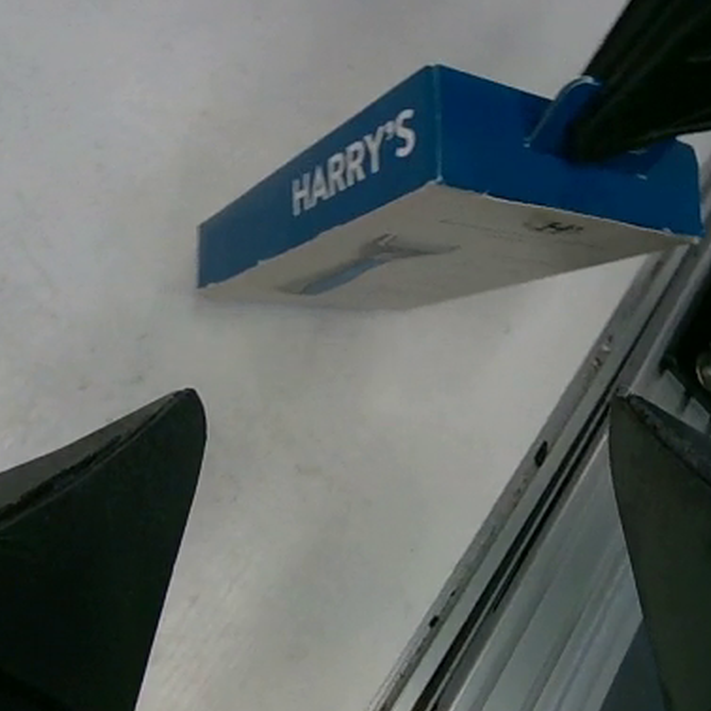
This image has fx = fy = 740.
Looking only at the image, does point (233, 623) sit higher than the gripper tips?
no

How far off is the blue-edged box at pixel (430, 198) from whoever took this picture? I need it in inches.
7.9 in

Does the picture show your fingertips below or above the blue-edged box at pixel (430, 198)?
below

